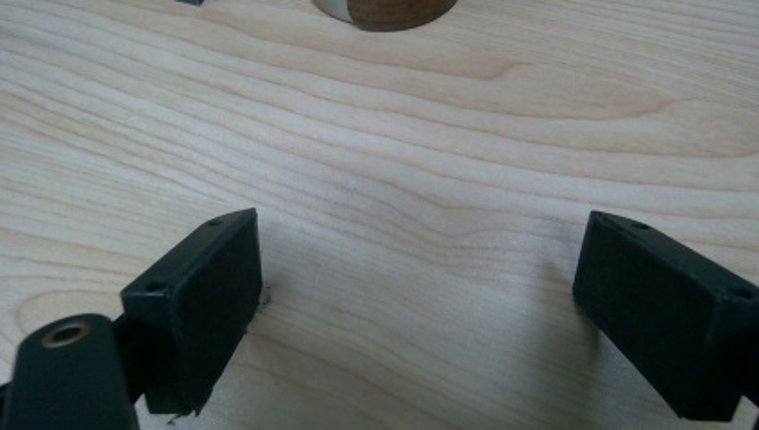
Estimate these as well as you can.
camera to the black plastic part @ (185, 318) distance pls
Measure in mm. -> 69 mm
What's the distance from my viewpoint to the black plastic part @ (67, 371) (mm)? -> 56 mm
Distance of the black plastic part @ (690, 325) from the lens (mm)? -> 69 mm
